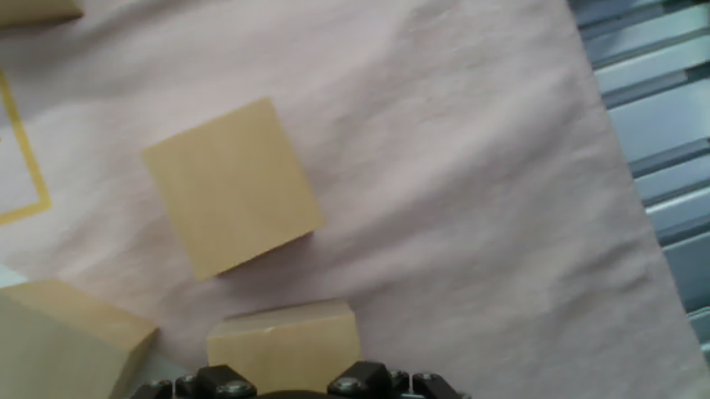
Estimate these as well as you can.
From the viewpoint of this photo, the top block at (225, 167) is 24.2 centimetres away.
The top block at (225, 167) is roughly 5.8 centimetres across.
